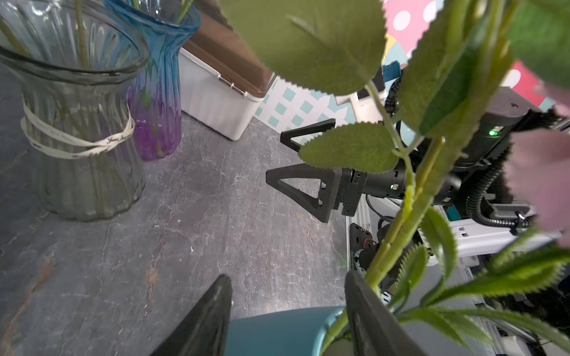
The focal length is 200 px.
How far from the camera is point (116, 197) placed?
0.248 metres

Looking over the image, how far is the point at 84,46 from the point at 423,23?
549 millimetres

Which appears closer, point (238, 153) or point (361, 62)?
point (361, 62)

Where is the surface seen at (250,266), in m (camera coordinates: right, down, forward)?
(-0.063, 0.148, 0.334)

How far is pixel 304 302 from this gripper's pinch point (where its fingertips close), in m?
0.300

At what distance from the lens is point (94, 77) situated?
0.132m

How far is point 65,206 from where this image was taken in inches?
9.20

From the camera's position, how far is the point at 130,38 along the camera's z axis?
17.9 centimetres

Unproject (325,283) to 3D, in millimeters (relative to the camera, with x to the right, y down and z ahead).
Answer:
(73, 203, 390)

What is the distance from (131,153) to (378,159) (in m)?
0.265

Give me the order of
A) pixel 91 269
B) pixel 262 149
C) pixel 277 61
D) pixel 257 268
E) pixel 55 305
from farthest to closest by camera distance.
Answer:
1. pixel 262 149
2. pixel 257 268
3. pixel 91 269
4. pixel 55 305
5. pixel 277 61

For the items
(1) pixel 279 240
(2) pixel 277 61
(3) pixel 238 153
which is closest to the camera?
(2) pixel 277 61

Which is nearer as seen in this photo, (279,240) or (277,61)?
(277,61)

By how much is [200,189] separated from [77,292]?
0.188m

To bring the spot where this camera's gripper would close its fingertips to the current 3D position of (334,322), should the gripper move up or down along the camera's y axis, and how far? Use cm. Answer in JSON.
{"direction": "down", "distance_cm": 3.6}

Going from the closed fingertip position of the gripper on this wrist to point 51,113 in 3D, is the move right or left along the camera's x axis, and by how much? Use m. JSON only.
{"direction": "left", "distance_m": 0.189}

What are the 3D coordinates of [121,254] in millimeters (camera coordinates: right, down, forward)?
(-215, 99, 257)

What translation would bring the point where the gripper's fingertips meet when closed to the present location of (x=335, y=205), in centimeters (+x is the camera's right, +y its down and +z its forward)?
(4.9, -1.9, 10.9)

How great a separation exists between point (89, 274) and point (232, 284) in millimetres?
172

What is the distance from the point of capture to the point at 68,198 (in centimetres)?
22.3

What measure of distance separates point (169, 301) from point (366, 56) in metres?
0.323

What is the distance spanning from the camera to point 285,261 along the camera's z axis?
1.221 ft

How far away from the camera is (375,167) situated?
116mm

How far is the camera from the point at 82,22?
0.167 meters

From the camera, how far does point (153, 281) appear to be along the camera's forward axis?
10.17 inches

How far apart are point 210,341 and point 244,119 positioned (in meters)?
0.394

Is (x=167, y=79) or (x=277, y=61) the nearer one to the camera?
(x=277, y=61)
